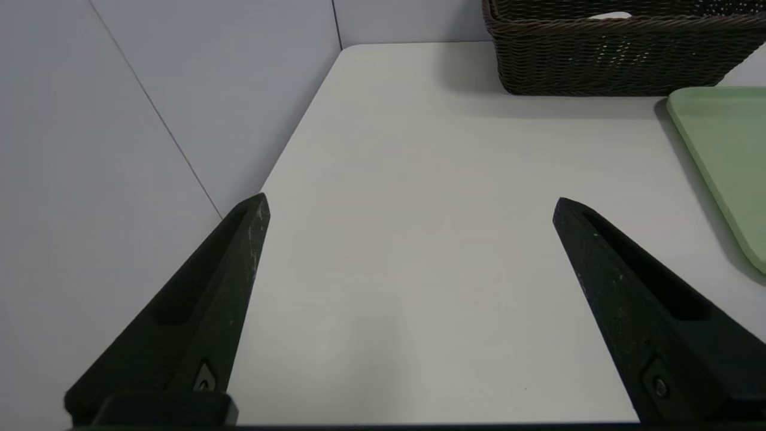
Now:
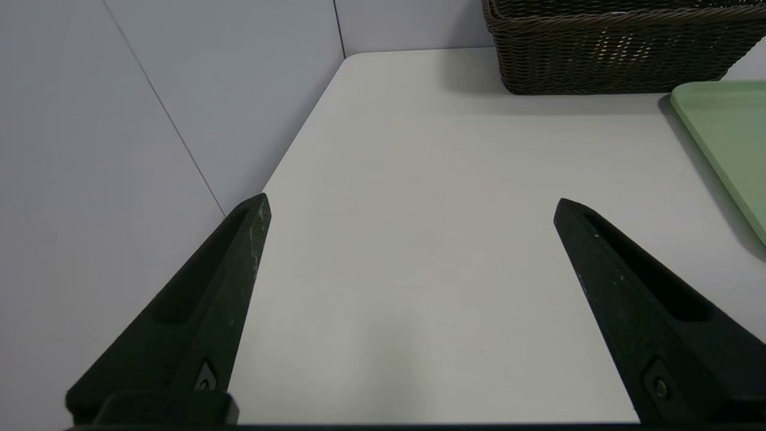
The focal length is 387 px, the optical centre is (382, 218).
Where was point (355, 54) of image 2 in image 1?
[352, 46]
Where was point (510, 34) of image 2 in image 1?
[509, 36]
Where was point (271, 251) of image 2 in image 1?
[269, 256]
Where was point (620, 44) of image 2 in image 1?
[619, 49]
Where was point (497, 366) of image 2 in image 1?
[488, 377]
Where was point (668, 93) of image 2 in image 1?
[665, 97]
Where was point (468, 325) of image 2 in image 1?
[461, 336]
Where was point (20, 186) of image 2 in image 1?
[18, 205]
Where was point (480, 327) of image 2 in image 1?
[472, 338]
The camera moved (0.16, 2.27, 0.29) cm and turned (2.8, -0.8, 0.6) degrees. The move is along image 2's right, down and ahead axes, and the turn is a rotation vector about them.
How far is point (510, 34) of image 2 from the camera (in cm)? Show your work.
Same point in image 1: (509, 36)
Lens distortion: small
With the camera's turn undone = (509, 36) rotated by (-2.8, 0.8, -0.6) degrees = (510, 57)
Shift in y = 57 - 34 = 23 px
Pixels from centre = 57 - 218 = -161 px
Depth = (focal length × move down - pixels from centre × move ahead) / shift = (387 × 2.27 - (-161) × 0.29) / 23 = (878.49 - (-46.69)) / 23 = 925.18 / 23 = 40.2 cm
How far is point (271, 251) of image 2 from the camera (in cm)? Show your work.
Same point in image 1: (269, 256)
Lens distortion: small
With the camera's turn undone = (269, 256) rotated by (-2.8, 0.8, -0.6) degrees = (275, 276)
Shift in y = 276 - 251 = 25 px
Pixels from centre = 276 - 218 = 58 px
Depth = (focal length × move down - pixels from centre × move ahead) / shift = (387 × 2.27 - 58 × 0.29) / 25 = (878.49 - 16.82) / 25 = 861.67 / 25 = 34.5 cm
